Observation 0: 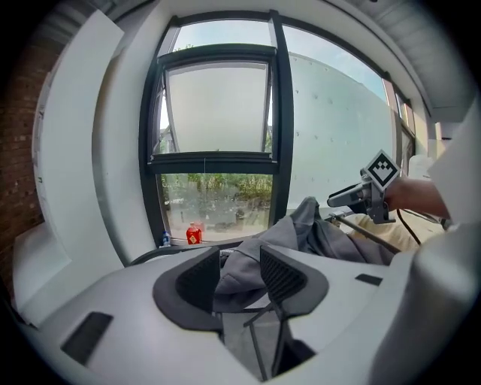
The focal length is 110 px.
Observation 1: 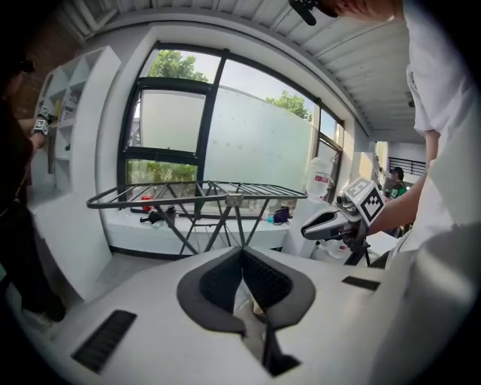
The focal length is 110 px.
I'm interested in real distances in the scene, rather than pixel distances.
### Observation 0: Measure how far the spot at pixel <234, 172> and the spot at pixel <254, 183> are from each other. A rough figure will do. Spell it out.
seventeen centimetres

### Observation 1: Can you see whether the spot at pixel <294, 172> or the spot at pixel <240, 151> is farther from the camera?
the spot at pixel <294, 172>

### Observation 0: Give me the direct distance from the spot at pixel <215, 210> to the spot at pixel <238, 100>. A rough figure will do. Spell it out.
eighty-four centimetres

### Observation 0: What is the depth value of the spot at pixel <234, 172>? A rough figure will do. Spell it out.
sixty-seven centimetres

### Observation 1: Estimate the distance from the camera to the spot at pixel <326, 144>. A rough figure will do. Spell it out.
one hundred seventy-five centimetres

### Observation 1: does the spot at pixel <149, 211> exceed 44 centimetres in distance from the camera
yes

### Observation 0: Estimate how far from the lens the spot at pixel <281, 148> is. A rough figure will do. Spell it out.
sixty centimetres

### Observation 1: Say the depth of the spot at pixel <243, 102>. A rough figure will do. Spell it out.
one hundred seventeen centimetres

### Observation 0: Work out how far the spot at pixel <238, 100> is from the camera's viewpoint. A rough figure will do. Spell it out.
sixty-nine centimetres

